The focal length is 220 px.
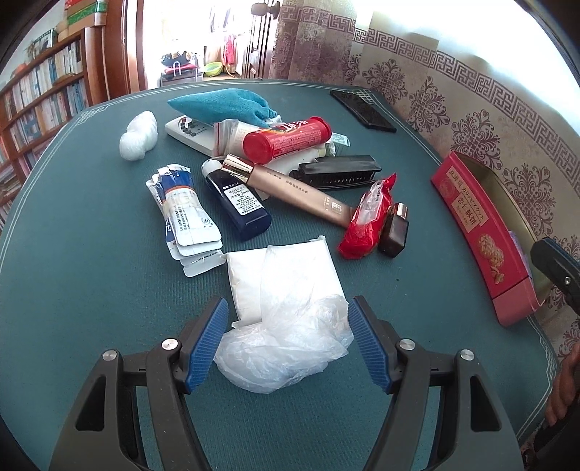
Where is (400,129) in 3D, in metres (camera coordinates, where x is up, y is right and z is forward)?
(0.226, 0.229, 0.370)

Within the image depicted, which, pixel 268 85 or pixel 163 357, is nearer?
pixel 163 357

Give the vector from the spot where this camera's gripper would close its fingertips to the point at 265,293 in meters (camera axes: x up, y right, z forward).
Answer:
(0.004, -0.013, 0.002)

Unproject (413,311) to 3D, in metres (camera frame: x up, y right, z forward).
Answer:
(-0.058, 0.106, 0.160)

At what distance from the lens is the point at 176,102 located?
197 millimetres

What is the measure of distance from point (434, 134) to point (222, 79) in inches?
18.80

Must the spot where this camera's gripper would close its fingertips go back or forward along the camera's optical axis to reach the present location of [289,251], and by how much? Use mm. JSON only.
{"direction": "forward", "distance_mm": 24}

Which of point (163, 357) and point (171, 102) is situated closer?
point (163, 357)

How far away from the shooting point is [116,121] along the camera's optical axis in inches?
10.53

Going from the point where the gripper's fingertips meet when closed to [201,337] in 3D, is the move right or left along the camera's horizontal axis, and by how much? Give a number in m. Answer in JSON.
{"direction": "left", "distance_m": 0.033}

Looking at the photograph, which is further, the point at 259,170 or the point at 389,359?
the point at 259,170

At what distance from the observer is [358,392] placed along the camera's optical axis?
0.393 feet

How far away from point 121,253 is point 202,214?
3.15 inches

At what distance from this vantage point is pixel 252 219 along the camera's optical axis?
162 mm

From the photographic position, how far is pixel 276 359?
0.098 meters

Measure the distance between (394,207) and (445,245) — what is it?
8.3cm

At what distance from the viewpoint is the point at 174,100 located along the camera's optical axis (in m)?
0.197

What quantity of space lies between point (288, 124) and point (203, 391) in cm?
21.6

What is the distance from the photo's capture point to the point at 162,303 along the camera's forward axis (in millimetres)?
135

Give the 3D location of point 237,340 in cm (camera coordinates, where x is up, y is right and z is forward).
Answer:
(-4.9, -2.4, 10.3)

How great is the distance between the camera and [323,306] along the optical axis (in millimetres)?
119

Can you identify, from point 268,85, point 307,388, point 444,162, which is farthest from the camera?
point 268,85

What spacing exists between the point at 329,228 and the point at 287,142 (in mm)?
82

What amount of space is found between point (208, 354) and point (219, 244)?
84 millimetres

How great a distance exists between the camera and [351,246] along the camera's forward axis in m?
0.166

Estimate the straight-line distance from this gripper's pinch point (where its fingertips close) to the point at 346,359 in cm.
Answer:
6.0

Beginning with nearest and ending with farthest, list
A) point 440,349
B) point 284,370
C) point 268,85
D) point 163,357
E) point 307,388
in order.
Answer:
1. point 163,357
2. point 284,370
3. point 307,388
4. point 440,349
5. point 268,85
